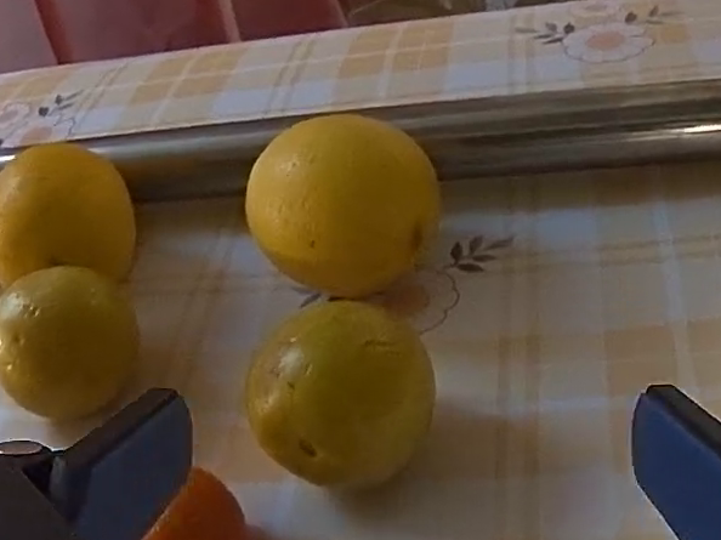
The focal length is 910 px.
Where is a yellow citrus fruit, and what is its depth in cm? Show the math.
Location: (340, 202)
Endpoints: (263, 151), (420, 252)
Apparent size = sqrt((420 - 263)^2 + (252 - 151)^2) = 187 px
True size: about 5.6 cm
Depth = focal length * true size / apparent size = 910 * 5.6 / 187 = 27.3 cm
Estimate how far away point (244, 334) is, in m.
0.280
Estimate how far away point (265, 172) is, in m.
0.271
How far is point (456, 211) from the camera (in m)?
0.306
